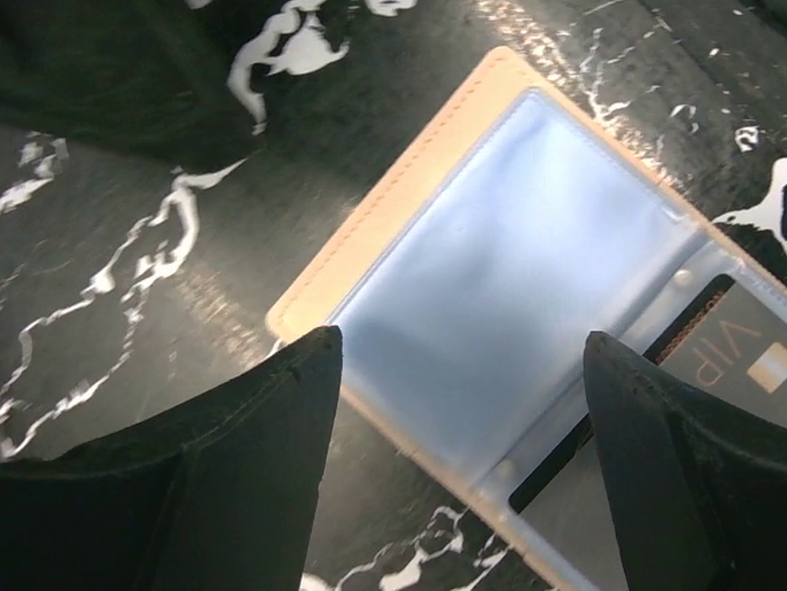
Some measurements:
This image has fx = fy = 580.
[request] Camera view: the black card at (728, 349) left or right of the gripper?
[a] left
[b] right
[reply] b
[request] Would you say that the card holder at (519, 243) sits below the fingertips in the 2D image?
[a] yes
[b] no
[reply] b
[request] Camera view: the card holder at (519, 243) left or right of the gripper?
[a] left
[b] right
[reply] b
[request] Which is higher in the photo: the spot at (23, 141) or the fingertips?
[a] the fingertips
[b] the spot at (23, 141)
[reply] b
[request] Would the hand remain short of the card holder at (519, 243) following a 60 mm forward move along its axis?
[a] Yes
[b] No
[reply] b
